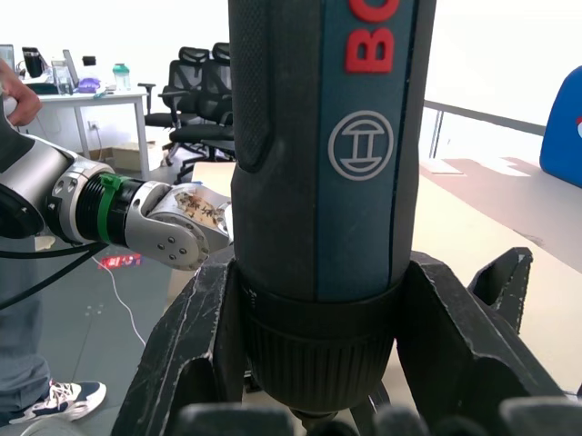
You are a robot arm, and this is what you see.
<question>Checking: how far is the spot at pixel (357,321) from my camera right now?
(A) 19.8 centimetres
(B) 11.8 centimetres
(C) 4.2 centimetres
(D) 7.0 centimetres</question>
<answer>D</answer>
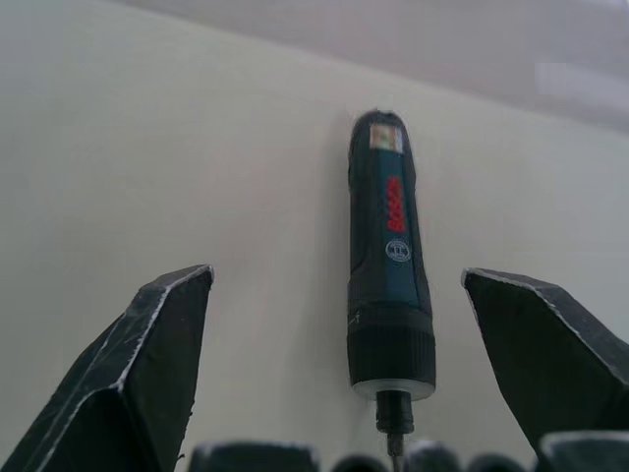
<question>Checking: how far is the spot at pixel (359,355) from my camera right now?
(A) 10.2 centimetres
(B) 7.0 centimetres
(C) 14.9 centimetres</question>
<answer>C</answer>
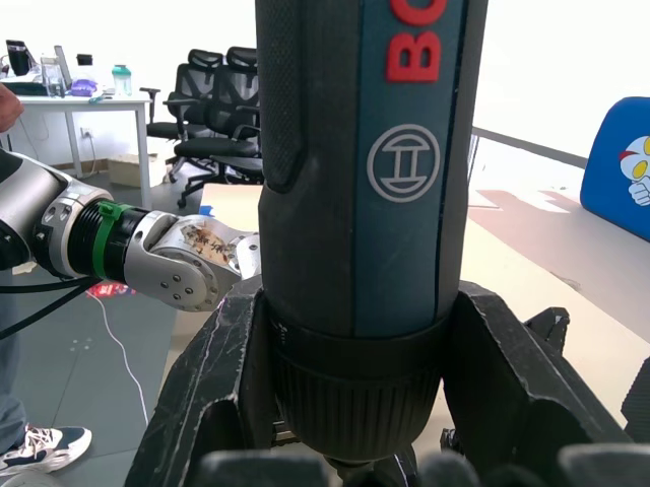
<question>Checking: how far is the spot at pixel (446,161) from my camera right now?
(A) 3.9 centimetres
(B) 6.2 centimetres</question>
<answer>B</answer>
